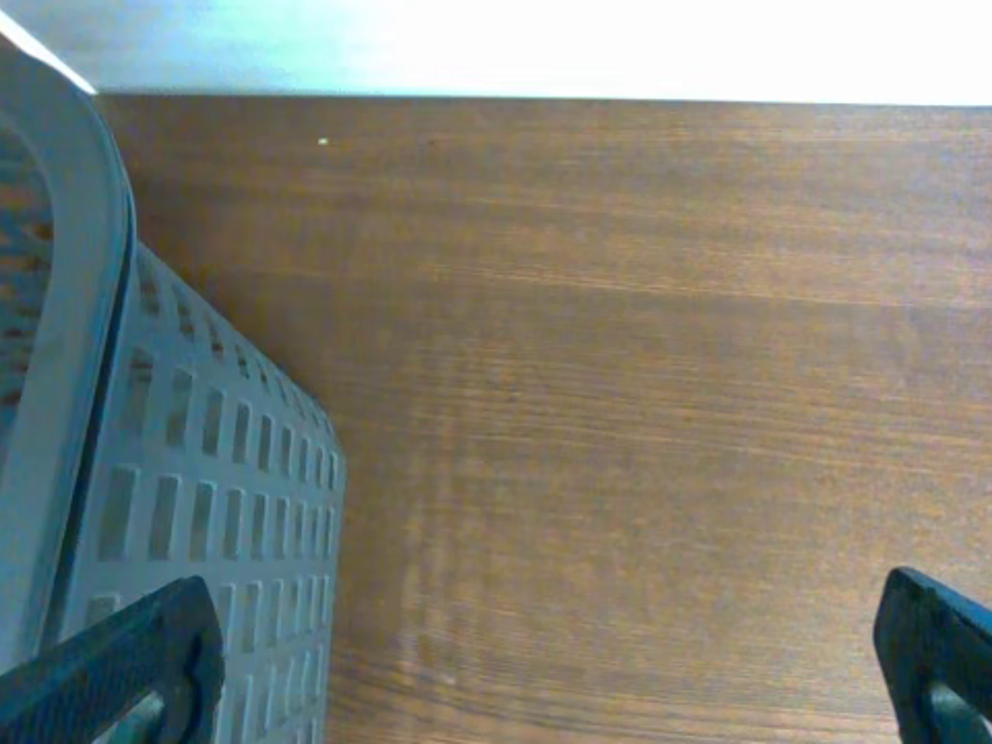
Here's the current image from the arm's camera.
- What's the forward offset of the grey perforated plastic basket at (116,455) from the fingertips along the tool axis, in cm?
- 9.0 cm
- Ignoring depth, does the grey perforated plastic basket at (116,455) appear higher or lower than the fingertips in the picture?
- higher
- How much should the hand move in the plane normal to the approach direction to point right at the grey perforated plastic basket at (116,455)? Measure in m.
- 0.124 m to the left / 0.033 m down
